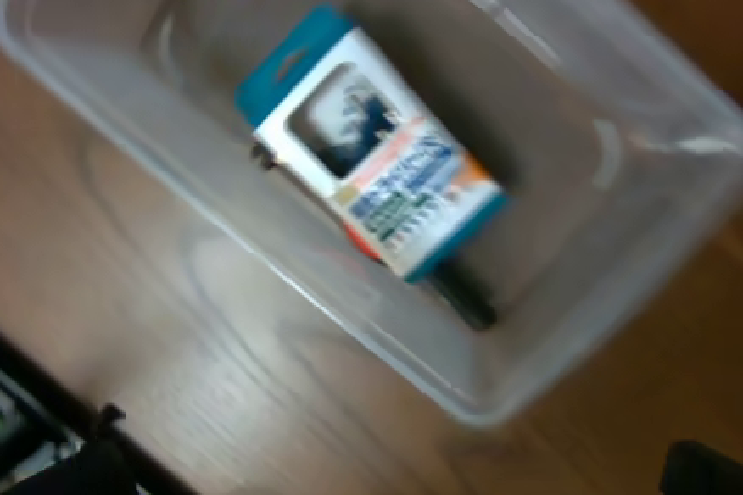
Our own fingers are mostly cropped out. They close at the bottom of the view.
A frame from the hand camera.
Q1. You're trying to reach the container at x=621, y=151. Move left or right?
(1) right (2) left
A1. (1) right

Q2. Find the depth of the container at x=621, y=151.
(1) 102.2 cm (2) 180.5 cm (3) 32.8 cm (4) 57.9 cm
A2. (3) 32.8 cm

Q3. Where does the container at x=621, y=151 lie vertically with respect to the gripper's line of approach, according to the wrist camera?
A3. up: 0.7 cm

